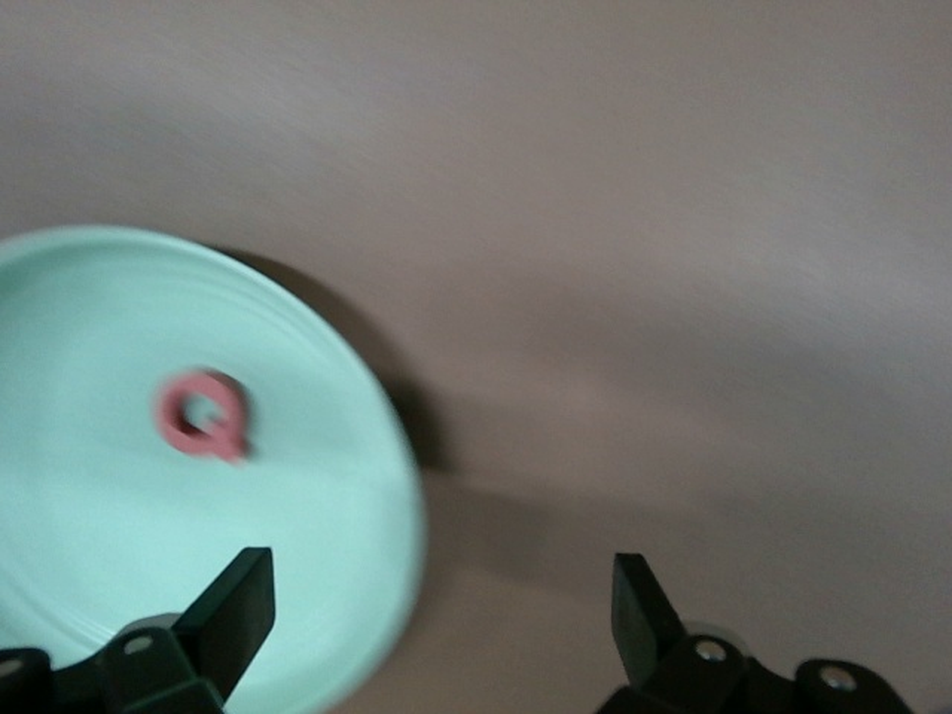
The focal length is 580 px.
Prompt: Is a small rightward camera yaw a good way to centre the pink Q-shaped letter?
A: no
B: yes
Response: A

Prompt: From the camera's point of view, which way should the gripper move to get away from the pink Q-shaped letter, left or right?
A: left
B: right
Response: B

